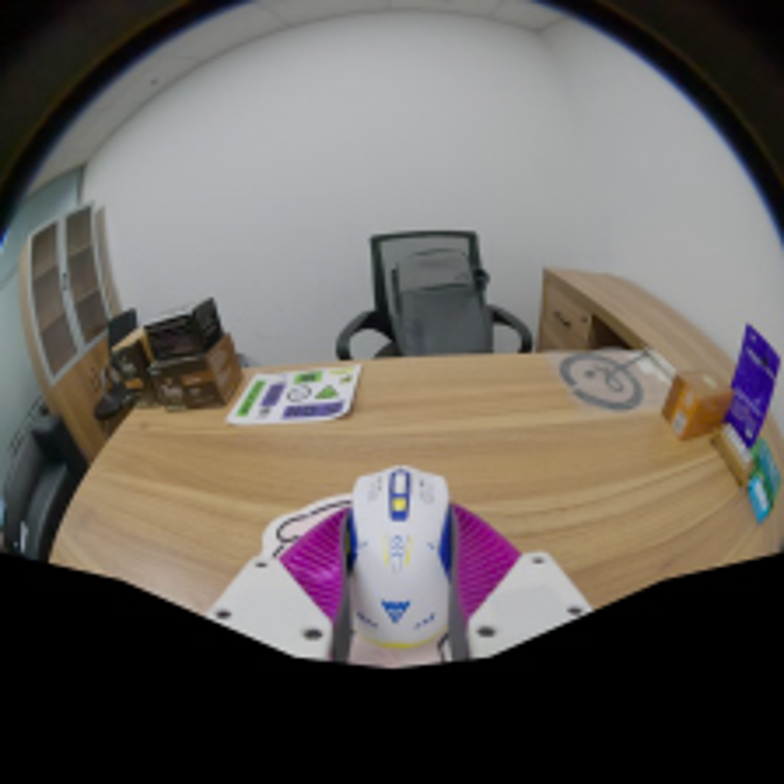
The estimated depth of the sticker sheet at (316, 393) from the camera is 18.3 inches.
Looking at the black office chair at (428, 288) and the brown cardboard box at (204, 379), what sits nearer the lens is the brown cardboard box.
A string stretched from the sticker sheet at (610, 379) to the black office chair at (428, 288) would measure 28.1 inches.
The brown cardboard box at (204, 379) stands 3.4 inches high.
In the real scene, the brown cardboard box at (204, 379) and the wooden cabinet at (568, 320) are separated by 43.0 inches, point to point.
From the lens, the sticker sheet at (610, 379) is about 16.3 inches away.
